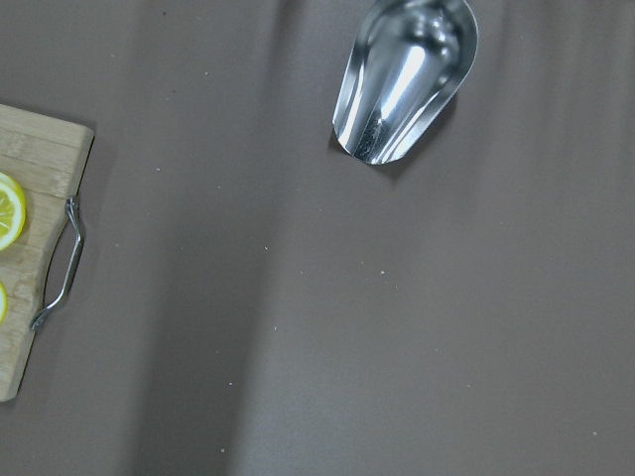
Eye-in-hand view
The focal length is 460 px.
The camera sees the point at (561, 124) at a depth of 16.0 in.
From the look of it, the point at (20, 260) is 15.0 in from the camera.
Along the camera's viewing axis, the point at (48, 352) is 15.5 in out.
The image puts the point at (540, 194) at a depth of 15.9 in.
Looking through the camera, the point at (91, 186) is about 15.9 in away.
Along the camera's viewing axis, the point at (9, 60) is 16.2 in out.
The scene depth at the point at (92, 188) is 15.8 in.
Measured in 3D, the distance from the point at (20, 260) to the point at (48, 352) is 3.2 in.
